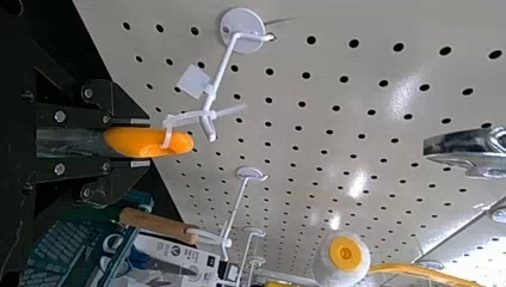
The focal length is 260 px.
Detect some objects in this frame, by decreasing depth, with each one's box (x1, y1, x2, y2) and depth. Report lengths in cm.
white pegboard hook: [246, 256, 266, 287], 56.3 cm
white pegboard hook: [236, 226, 266, 287], 44.3 cm
white pegboard hook: [186, 167, 269, 262], 31.8 cm
white paint roller: [313, 231, 371, 287], 21.2 cm
white pegboard hook: [178, 8, 276, 142], 18.5 cm
chrome metal tool: [424, 127, 506, 178], 10.6 cm

